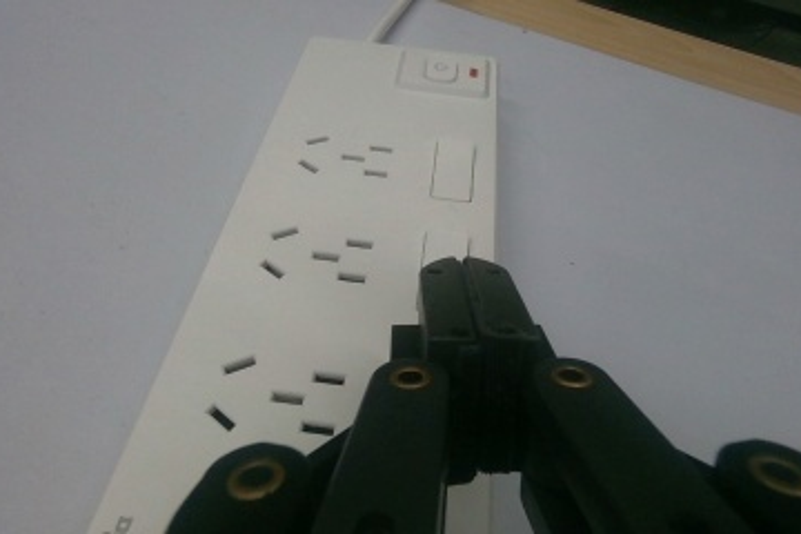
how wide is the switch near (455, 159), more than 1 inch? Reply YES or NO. NO
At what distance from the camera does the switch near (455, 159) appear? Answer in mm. 174
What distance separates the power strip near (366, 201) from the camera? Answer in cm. 16
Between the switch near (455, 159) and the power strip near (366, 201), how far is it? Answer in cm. 4
